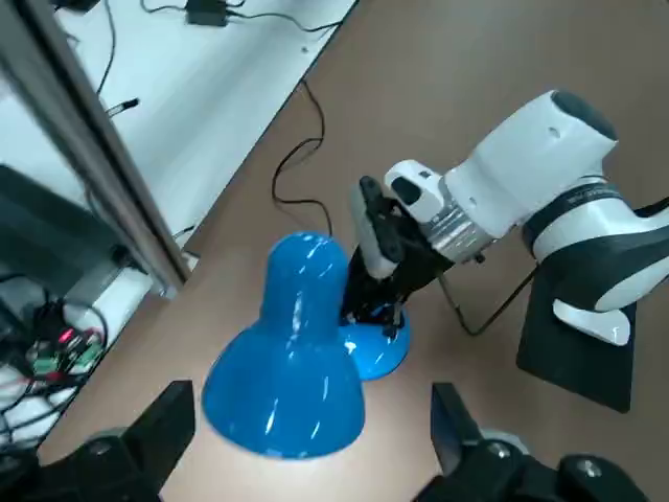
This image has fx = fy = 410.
Report the horizontal and vertical correction that brings the gripper in line with the blue lampshade at (282, 394).
A: right 0.023 meters, then up 0.035 meters
B: left 0.023 meters, then up 0.035 meters
C: right 0.023 meters, then down 0.035 meters
D: left 0.023 meters, then down 0.035 meters
D
Guess how far the blue lampshade at (282, 394) is from the lens.
A: 0.225 meters
B: 0.083 meters
C: 0.051 meters
D: 0.137 meters
A
